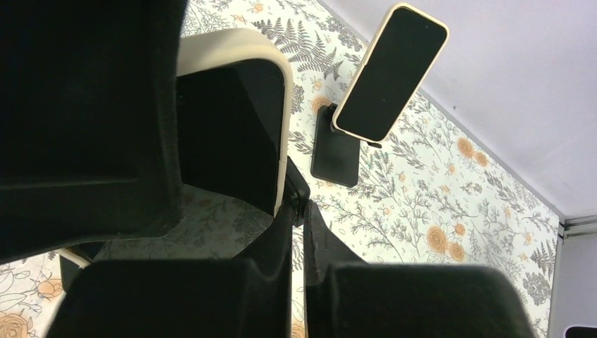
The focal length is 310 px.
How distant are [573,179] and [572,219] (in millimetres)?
115

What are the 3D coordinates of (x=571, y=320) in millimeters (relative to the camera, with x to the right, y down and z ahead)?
(447, 245, 500)

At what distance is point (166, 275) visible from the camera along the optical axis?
0.111 ft

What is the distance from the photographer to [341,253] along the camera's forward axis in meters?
0.085

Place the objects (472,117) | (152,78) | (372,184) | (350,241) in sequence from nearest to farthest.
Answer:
(152,78) < (350,241) < (372,184) < (472,117)

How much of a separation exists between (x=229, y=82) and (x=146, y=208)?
1.61 inches

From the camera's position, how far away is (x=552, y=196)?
615mm

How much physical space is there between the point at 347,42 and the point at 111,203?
0.530 metres

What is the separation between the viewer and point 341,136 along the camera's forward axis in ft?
1.456

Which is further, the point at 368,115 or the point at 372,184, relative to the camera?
the point at 372,184

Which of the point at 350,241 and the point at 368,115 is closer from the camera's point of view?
the point at 368,115

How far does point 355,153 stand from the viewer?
446 mm

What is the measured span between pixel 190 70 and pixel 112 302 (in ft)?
0.159

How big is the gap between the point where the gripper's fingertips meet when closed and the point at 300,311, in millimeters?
242

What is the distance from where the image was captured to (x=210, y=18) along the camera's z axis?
0.436m

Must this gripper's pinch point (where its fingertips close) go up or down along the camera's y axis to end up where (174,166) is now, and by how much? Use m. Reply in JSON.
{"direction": "up", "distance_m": 0.020}

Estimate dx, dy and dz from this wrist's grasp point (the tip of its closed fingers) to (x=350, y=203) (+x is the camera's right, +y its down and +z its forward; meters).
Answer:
(0.068, 0.025, 0.272)

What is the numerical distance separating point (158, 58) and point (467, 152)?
0.607 m

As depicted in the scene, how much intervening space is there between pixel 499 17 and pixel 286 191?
1.620 feet

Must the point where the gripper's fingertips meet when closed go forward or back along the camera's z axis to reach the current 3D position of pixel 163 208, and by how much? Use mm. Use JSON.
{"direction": "back", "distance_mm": 63}

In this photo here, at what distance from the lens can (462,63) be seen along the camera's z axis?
20.53 inches

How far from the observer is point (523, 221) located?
555 mm

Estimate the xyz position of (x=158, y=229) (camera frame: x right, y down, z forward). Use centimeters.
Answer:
(-4.5, 1.8, 9.5)

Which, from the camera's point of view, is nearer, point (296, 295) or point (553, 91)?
point (296, 295)

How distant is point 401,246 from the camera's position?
1.413ft

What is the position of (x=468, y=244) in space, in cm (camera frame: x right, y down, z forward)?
(26.6, 11.5, 48.2)

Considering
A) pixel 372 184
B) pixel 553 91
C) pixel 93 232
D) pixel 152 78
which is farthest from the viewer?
pixel 553 91
